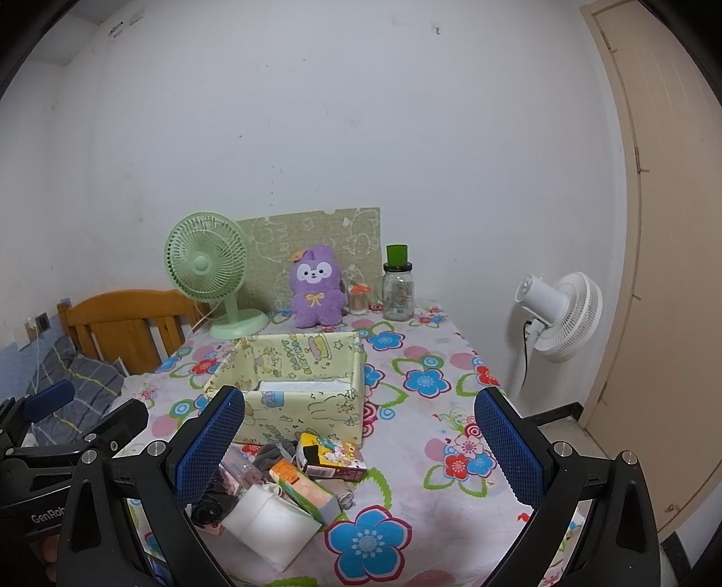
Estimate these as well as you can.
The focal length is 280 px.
Estimate how far from the lens the orange-green tissue pack at x=303, y=490 is. (Unit: m) Round it. The camera is 0.22m from the orange-green tissue pack at x=303, y=490.
Which sits further from the lens, pixel x=253, y=470 or pixel x=548, y=295? It's pixel x=548, y=295.
Quick one: pixel x=258, y=426 or pixel x=265, y=172, which is farther out from the camera? I'd go with pixel x=265, y=172.
How far back from the lens is pixel x=396, y=128 in m? Round it. I'd say 0.65m.
What distance separates pixel x=253, y=470 from the orange-green tissue pack at x=303, y=490 in m? Round it. I'd say 0.07m.
I need to know: is pixel x=159, y=200 over 0.3m from the camera? yes
What's the depth to pixel x=548, y=151 in m? Round it. It's about 0.66m away.
Please compute the straight-line distance between pixel x=548, y=295 and pixel x=548, y=151. (Unit: m) Round it. Around 0.51m.
